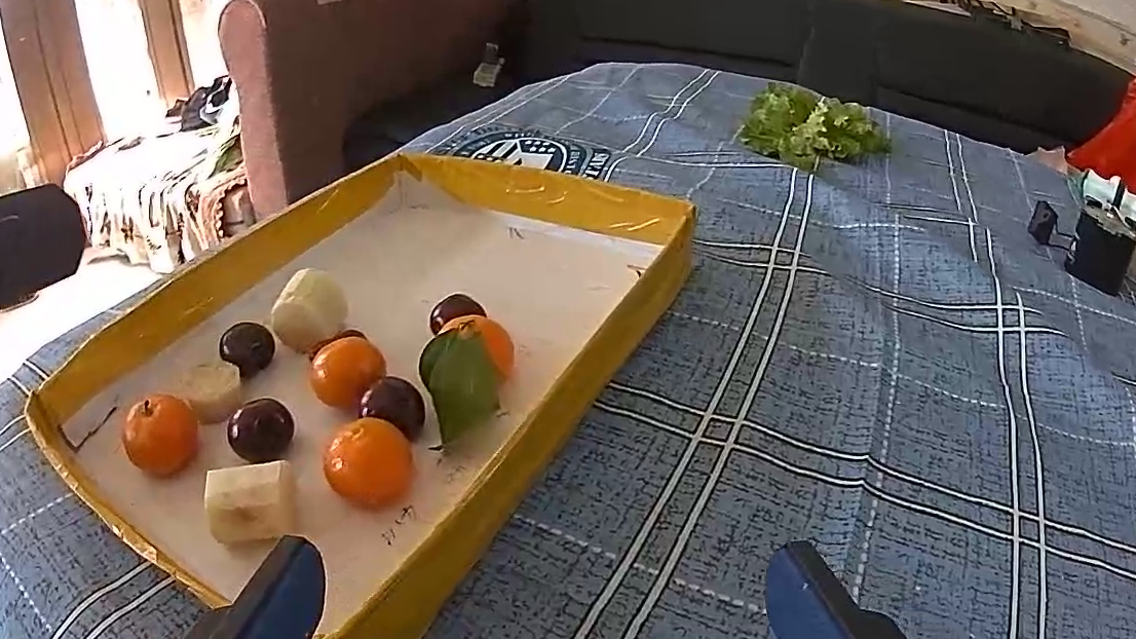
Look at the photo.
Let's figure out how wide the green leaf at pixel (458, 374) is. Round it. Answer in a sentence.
It's about 3 cm across.

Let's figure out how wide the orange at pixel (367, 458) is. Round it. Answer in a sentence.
It's about 3 cm across.

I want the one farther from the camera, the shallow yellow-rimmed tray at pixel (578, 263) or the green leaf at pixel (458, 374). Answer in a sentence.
The shallow yellow-rimmed tray, it's more distant.

